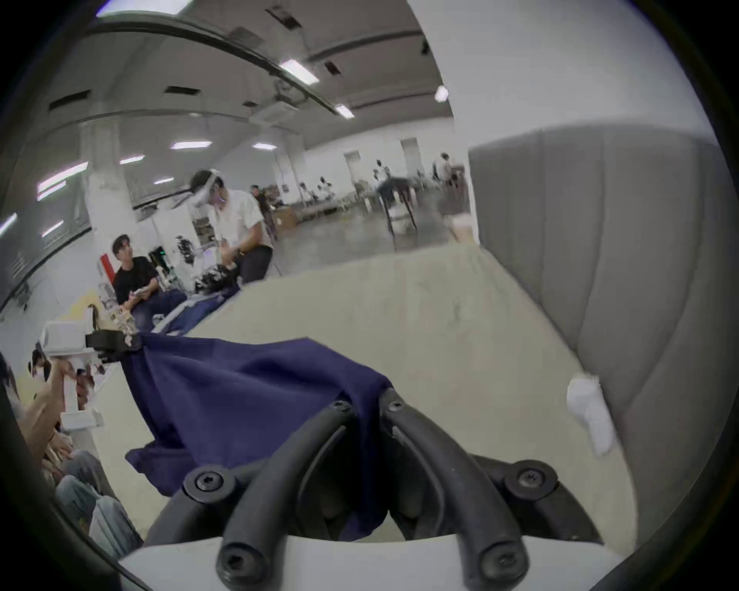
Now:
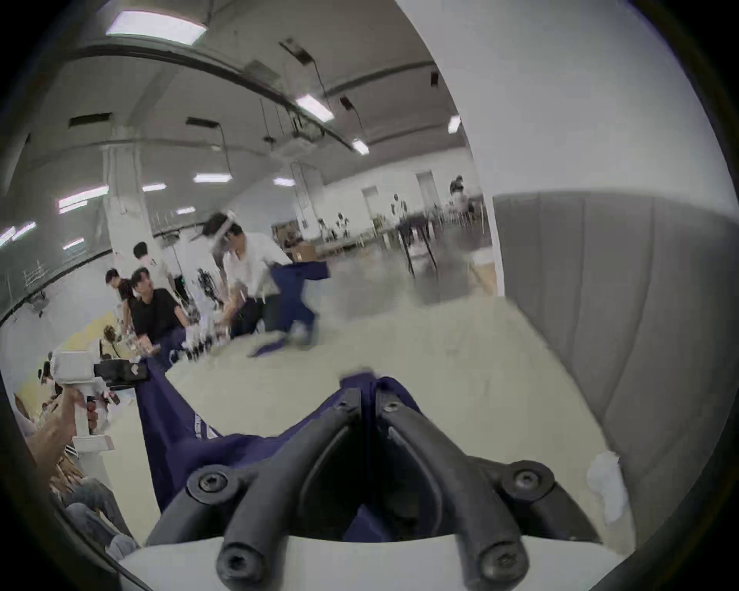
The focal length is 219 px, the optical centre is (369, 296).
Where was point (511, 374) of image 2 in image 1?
[481, 305]
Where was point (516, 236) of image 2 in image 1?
[488, 183]
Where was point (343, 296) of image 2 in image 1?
[322, 257]
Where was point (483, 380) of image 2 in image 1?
[454, 310]
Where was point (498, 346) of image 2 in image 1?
[470, 283]
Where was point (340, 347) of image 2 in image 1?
[318, 289]
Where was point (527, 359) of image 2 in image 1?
[498, 294]
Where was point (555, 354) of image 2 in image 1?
[526, 291]
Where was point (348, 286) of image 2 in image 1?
[328, 247]
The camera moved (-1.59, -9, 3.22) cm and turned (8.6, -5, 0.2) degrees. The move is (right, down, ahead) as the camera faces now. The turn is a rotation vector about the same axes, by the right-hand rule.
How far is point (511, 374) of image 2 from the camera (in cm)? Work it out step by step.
Match in image 1: (481, 305)
Lens distortion: too large to triangulate
Depth by eye ≈ 42.1 cm
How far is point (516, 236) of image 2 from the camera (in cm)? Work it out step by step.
Match in image 1: (488, 183)
Lens distortion: too large to triangulate
Depth by eye ≈ 54.1 cm
